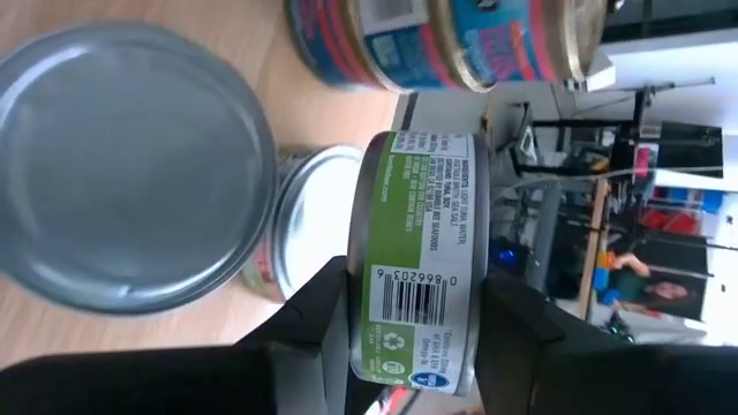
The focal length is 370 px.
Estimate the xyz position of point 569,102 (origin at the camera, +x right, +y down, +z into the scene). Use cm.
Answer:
(181.3, -100.3, 349.4)

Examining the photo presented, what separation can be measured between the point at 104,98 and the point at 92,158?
0.056ft

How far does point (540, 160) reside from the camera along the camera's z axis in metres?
3.273

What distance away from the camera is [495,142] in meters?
2.933

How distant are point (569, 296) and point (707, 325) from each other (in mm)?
1139

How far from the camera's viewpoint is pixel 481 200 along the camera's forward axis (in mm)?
89

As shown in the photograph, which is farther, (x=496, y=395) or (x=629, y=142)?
(x=629, y=142)

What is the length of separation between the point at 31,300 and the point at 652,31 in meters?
4.206

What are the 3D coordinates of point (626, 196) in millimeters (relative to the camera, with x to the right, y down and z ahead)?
(1793, -88, 2656)

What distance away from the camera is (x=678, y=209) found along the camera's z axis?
292.5 centimetres

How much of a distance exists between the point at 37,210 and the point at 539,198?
310.8 centimetres

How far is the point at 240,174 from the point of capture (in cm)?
13.4

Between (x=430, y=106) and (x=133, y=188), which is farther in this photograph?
(x=430, y=106)

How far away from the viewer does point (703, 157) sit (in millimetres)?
2447

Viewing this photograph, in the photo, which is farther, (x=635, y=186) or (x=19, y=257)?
(x=635, y=186)

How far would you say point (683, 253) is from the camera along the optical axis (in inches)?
109.48

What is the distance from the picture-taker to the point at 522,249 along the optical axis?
240.6 cm

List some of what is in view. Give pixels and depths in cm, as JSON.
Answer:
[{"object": "barcoded side wall", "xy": [418, 288], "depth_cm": 8.5}, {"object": "green-labelled tin", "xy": [416, 231], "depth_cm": 8.6}]
